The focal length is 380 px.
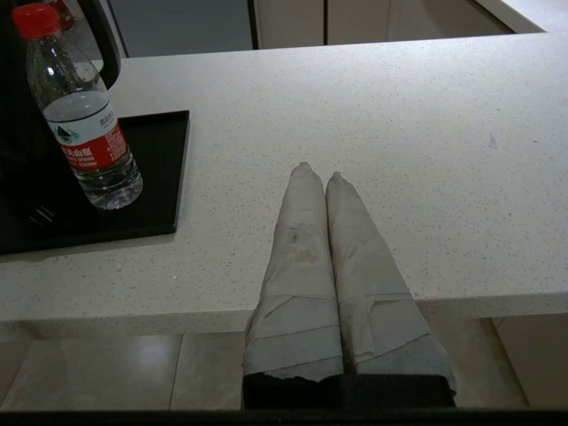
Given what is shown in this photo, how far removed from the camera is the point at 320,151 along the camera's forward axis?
0.514m

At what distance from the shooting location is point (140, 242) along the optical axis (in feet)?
1.362

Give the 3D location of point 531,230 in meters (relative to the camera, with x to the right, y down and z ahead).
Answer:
(0.261, 0.018, 0.395)

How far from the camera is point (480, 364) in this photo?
1067mm

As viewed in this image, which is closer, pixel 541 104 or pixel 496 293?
pixel 496 293

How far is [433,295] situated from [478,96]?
394mm

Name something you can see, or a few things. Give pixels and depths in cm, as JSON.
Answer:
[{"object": "bottle", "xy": [82, 118], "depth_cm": 37.2}]

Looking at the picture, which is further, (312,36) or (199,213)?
(312,36)

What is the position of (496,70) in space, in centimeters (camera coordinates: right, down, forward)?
(36.9, -24.7, 65.2)

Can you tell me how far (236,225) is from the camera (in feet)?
1.392

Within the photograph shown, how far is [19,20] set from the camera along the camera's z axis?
0.325 m

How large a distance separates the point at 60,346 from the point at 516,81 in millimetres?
1458

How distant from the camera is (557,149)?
487 mm

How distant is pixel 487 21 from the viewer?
103.3cm

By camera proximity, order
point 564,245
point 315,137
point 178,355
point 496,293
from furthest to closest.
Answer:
point 178,355, point 315,137, point 564,245, point 496,293

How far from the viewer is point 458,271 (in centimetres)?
36.4

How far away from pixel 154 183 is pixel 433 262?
0.338 metres

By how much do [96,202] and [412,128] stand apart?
42.4 cm
